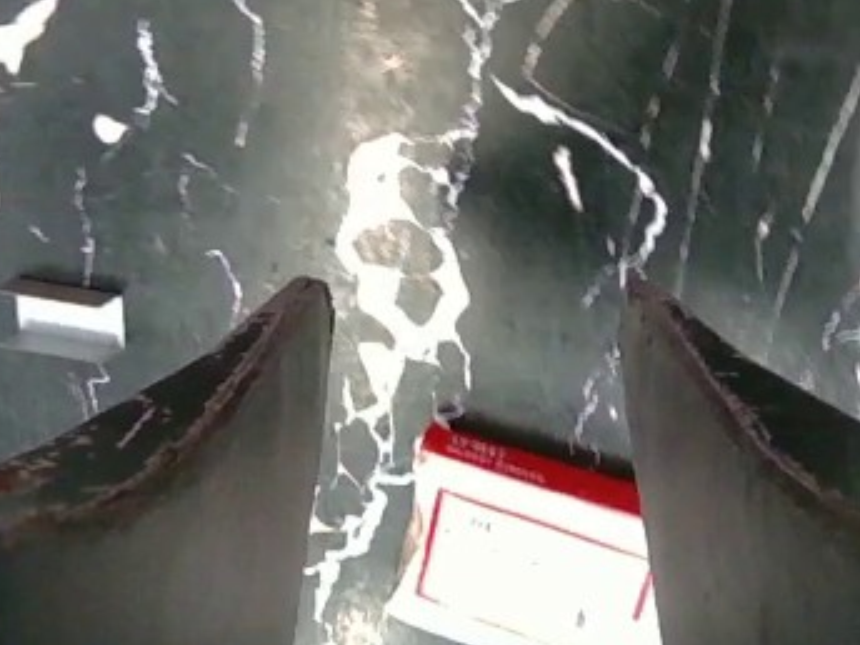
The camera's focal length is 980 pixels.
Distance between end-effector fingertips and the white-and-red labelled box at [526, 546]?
2.4 in.

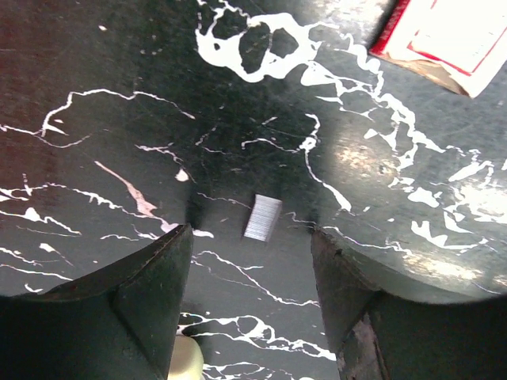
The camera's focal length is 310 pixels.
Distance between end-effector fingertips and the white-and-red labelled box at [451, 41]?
4.2 in.

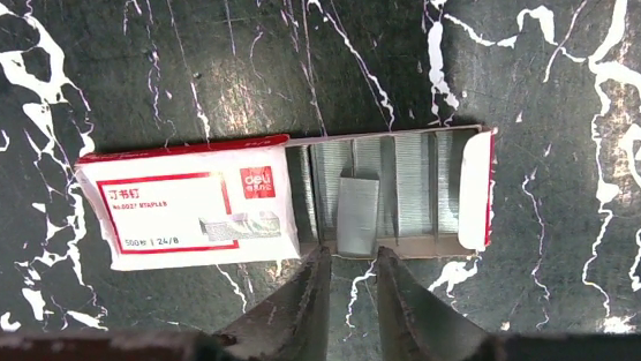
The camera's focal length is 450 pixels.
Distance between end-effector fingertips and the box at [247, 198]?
1.6 in.

